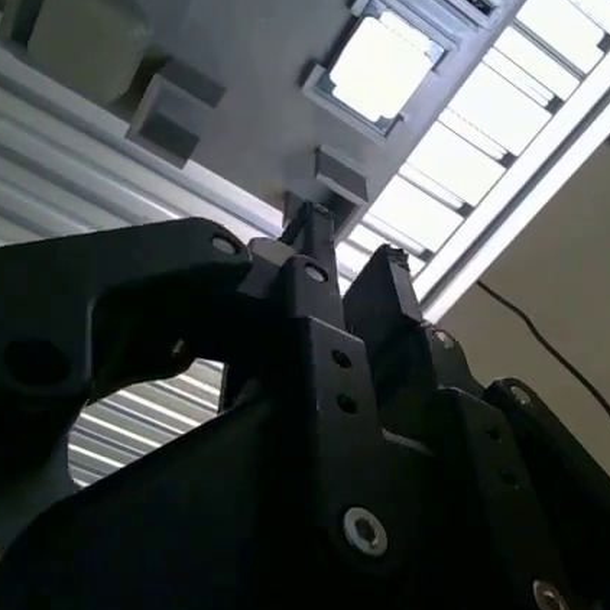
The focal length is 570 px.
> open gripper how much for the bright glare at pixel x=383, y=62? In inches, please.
1.7 inches
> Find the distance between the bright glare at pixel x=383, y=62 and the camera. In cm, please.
29.1 centimetres
